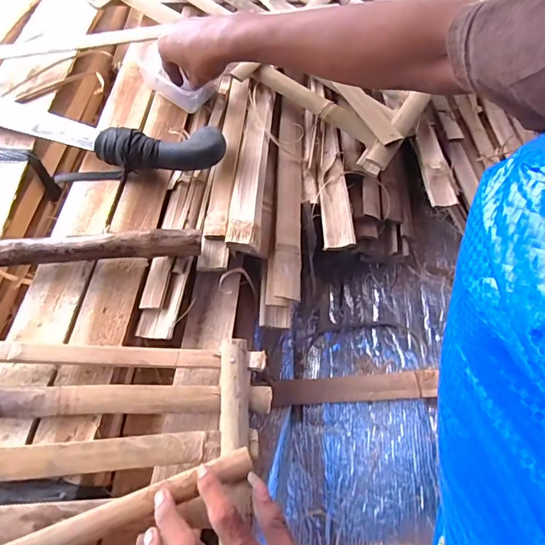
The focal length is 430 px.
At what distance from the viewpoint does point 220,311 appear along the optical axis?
0.467 m

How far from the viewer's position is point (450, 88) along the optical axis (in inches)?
13.36

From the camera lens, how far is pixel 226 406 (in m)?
0.415

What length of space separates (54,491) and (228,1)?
62.4 cm

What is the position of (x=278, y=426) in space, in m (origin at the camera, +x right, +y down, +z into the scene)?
(0.008, 0.169, 0.523)

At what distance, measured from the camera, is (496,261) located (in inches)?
6.56

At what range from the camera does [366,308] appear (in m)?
0.573

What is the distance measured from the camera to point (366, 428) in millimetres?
524

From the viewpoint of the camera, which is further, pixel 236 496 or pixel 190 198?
pixel 190 198

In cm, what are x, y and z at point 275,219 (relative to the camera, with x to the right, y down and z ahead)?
(0.3, -6.6, 49.6)

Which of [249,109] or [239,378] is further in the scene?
[249,109]

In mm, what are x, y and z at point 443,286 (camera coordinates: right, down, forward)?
(228, 13, 575)

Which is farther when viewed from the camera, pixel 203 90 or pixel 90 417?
pixel 203 90

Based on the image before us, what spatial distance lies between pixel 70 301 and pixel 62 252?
48 mm

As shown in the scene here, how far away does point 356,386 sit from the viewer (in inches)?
20.88

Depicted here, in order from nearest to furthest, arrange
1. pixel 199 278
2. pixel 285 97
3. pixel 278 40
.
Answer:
pixel 278 40
pixel 199 278
pixel 285 97

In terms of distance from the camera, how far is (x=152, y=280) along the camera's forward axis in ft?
1.466

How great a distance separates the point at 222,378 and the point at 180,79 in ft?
1.179

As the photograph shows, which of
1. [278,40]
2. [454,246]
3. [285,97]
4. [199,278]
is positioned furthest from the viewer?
[454,246]

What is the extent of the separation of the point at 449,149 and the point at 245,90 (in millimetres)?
305

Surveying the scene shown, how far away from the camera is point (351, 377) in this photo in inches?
21.08

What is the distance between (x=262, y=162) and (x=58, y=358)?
29.2cm

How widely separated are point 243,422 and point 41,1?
2.205ft
